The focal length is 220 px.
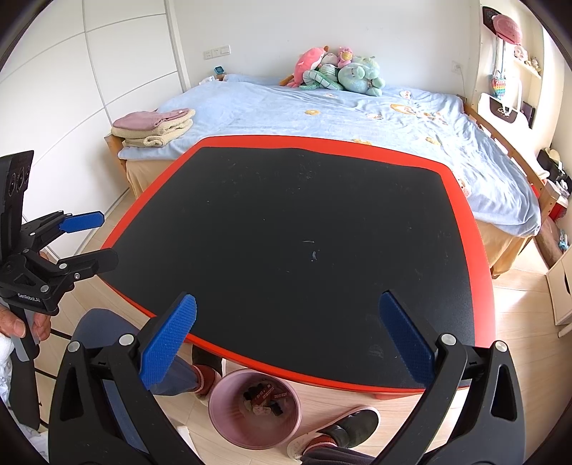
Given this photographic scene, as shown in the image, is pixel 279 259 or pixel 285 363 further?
pixel 279 259

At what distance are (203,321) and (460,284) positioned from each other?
0.36 m

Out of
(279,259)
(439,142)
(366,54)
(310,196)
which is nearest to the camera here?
(279,259)

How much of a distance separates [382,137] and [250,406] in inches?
38.30

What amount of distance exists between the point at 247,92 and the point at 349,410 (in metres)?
1.56

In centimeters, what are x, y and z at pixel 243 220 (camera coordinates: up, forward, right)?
(1.9, 36.1, -6.9)

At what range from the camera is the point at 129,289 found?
0.28 meters

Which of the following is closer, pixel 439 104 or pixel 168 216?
pixel 168 216

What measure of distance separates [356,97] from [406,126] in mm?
408

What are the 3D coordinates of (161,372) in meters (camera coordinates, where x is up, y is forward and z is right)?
(-0.058, 0.066, -0.051)

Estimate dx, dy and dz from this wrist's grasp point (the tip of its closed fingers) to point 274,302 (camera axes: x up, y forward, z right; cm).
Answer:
(-5.1, 13.4, -1.5)

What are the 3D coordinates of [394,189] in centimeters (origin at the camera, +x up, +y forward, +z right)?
(8.1, 38.4, 21.1)

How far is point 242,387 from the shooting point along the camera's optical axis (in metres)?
0.51

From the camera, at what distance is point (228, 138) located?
0.59m

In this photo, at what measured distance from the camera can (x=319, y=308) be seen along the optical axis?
0.830 ft

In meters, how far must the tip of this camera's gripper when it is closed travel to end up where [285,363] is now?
0.14

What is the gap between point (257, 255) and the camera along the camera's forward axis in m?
0.31

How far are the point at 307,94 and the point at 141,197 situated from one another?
1.05m

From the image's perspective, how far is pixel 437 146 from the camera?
0.64m

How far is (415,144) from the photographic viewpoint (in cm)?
64.1

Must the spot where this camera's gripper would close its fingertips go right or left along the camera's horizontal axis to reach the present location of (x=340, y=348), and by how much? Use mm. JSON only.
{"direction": "right", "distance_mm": 60}

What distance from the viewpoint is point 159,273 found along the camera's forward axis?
301 millimetres

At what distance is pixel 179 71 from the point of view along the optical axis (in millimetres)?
1418

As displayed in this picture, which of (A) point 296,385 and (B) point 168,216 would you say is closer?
(B) point 168,216

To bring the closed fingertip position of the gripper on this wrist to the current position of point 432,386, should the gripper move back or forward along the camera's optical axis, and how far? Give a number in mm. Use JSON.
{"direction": "back", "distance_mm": 88}

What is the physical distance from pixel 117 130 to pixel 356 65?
51.46 inches

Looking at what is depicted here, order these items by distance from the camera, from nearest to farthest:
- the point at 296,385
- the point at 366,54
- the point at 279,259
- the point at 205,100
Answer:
1. the point at 279,259
2. the point at 296,385
3. the point at 205,100
4. the point at 366,54
